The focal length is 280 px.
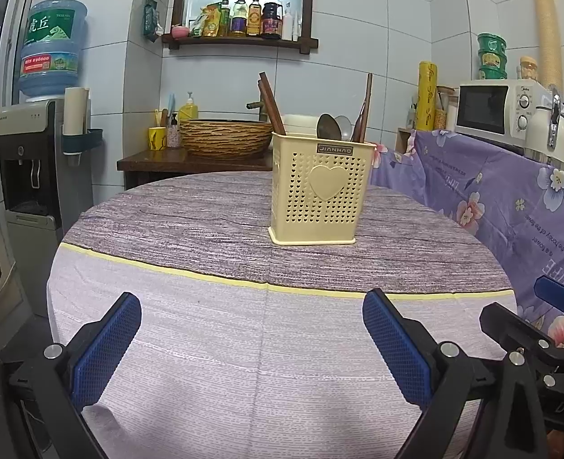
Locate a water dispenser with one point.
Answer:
[34,163]

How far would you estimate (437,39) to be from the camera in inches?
42.88

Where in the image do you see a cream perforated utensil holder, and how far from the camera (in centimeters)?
[314,192], 37.3 centimeters

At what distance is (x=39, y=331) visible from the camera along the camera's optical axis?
2.691 feet

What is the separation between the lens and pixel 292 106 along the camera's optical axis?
1.283m

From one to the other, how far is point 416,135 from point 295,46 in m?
0.716

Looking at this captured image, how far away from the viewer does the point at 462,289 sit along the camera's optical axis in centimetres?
31.5

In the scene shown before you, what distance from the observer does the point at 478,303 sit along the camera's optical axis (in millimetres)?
287

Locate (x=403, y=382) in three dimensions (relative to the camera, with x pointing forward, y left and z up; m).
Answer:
(0.073, -0.040, -0.049)

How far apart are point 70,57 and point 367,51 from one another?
137.5 cm

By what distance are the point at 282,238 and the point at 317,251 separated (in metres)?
0.054

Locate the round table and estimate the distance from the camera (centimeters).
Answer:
(206, 362), 19.4 centimeters

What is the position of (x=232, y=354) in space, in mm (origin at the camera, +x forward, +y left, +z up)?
(207, 38, -103)

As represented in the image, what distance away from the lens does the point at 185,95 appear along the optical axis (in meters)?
1.208

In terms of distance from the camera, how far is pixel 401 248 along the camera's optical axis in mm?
420

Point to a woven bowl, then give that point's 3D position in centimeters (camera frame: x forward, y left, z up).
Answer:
[226, 136], at (91.3, 19.0, 32.4)

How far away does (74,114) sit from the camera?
2.153ft

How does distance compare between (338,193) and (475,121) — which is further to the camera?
(475,121)

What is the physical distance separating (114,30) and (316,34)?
953mm

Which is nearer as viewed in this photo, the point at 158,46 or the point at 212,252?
the point at 212,252
